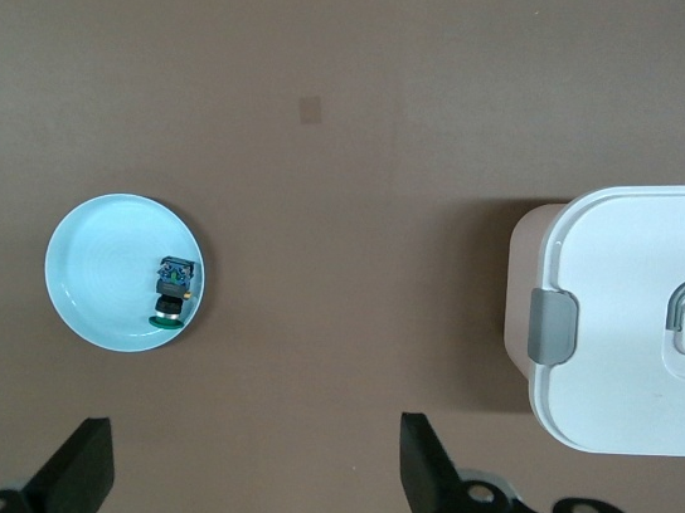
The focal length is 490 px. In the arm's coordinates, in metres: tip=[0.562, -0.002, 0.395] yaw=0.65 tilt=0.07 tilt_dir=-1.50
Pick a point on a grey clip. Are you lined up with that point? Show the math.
Grey clip: at (553, 312)
Spot straight below the gripper: (294, 241)
Gap right in the image ≈ 0.221 m
Gap up in the image ≈ -0.040 m
Image right, in the arm's axes = (cos(yaw), sin(yaw)) = (cos(0.65), sin(0.65)) = (0.796, 0.605)
Image up, in the arm's axes = (-sin(yaw), cos(yaw)) = (-0.605, 0.796)
Move = gap right · image right + gap up · image up = 0.221 · (0.796, 0.605) + (-0.040) · (-0.605, 0.796) = (0.200, 0.102) m
Goal = tip + move = (0.562, -0.002) + (0.200, 0.102) = (0.762, 0.100) m
Length of the move = √(0.200² + 0.102²) = 0.225 m
Lined up (within 0.02 m)? 0.225 ≥ 0.02, so no
